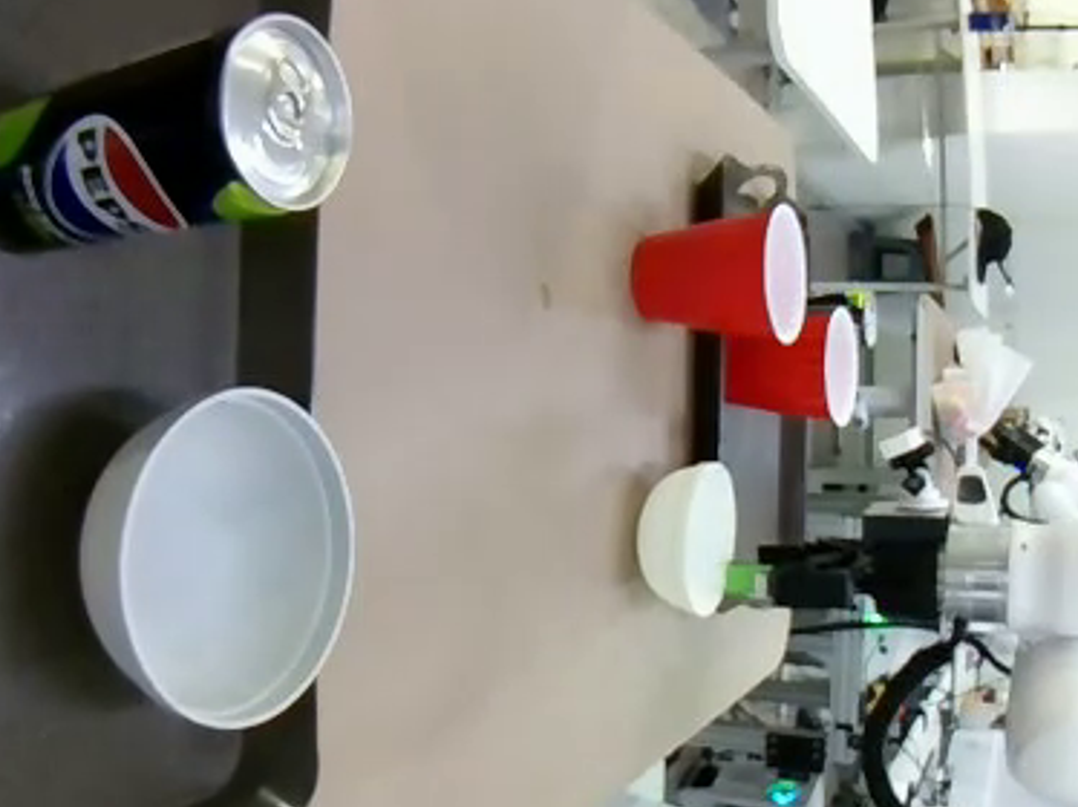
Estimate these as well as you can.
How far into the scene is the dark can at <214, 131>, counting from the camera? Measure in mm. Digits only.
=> 226
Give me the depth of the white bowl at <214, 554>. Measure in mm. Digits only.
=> 366
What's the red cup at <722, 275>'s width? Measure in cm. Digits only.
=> 7.9
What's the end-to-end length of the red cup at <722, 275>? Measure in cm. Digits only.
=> 12.4
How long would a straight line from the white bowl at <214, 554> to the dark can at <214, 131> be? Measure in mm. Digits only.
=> 185
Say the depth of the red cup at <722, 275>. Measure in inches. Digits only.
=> 27.3
